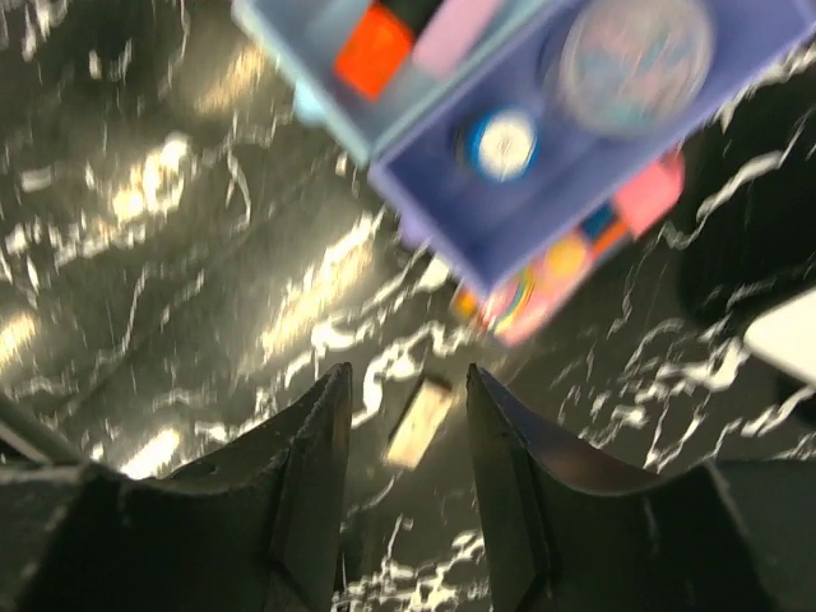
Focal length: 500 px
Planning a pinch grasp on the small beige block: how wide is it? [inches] about 0.9 inches
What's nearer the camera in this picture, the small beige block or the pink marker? the pink marker
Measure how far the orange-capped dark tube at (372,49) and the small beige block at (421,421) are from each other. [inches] about 8.1 inches
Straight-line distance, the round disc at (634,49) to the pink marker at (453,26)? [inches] about 3.2 inches
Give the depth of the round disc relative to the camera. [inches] about 8.6 inches
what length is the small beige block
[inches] about 2.6 inches
